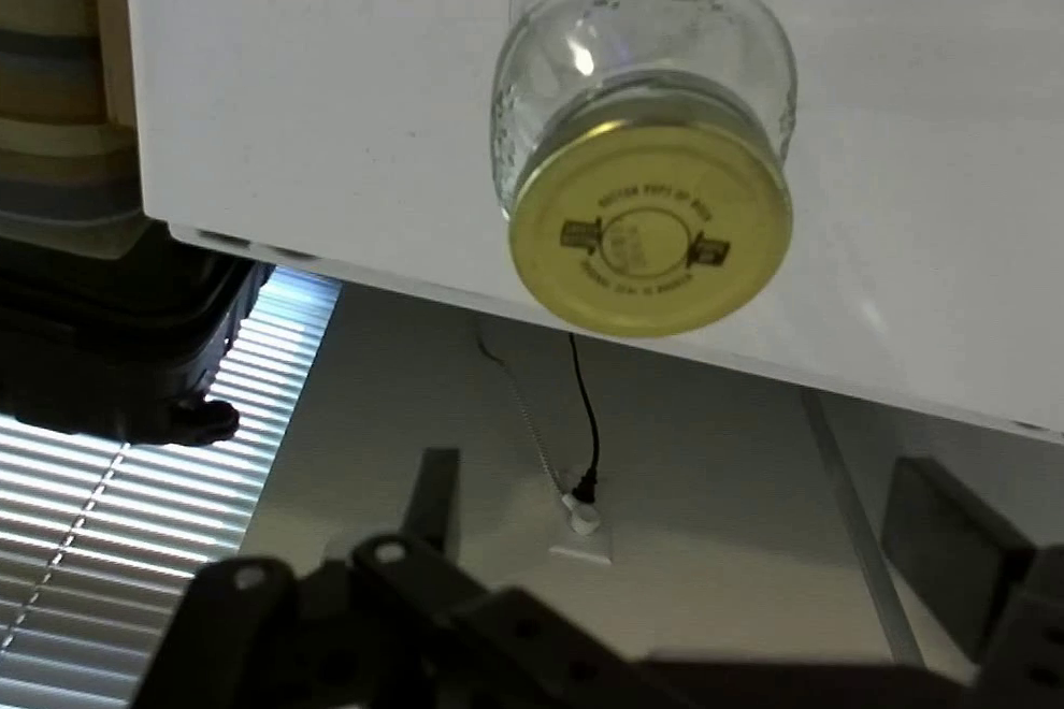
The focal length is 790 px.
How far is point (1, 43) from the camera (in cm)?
37.7
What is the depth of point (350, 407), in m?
0.857
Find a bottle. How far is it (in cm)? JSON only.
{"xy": [646, 84], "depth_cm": 17.2}
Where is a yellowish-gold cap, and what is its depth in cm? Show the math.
Position in the image: (650, 213)
Opposite edges: (511, 215), (791, 215)
Apparent size = 791 - 511 = 280 px
Physical size ≈ 6.4 cm
Depth = focal length · physical size / apparent size = 790 · 6.4 / 280 = 18.1 cm
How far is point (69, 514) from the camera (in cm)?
73.5
